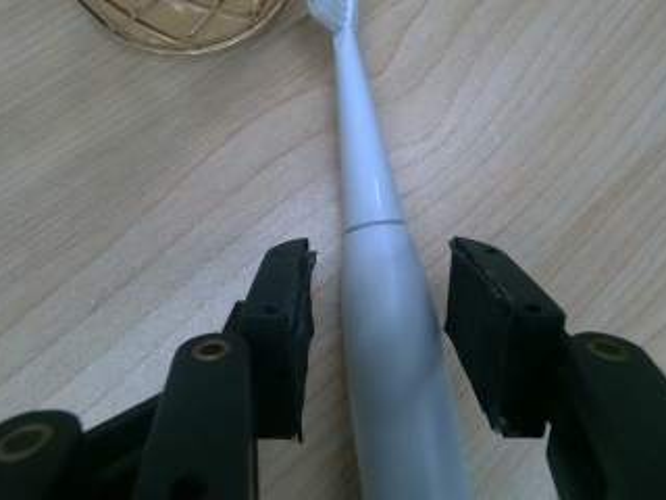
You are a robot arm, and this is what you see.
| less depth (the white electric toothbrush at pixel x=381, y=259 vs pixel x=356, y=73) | The white electric toothbrush at pixel x=381, y=259. |
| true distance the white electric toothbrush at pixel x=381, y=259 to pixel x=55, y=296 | 9.2cm. |
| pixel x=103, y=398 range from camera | 11.8cm. |
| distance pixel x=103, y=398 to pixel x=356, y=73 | 10.8cm. |
